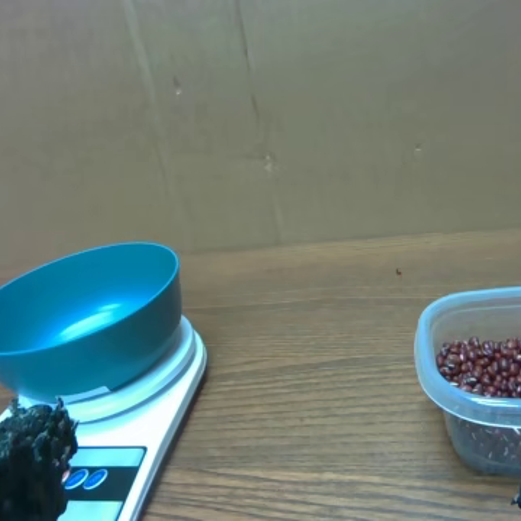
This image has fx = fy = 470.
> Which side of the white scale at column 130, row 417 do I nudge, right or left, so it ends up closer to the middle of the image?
left
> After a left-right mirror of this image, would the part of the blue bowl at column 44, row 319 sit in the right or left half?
right
